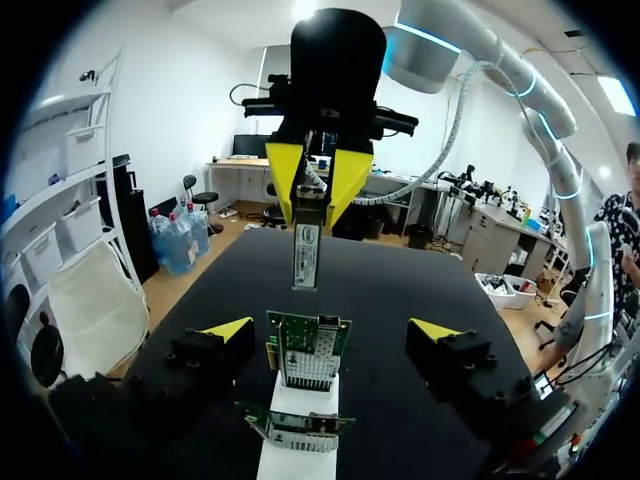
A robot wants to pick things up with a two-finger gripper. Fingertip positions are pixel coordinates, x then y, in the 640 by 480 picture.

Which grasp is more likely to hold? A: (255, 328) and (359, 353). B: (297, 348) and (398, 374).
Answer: A

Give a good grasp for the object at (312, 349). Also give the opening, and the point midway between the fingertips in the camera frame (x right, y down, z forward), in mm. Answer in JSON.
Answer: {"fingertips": [[260, 326], [355, 345]], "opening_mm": 82, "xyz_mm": [-19, 77, 162]}

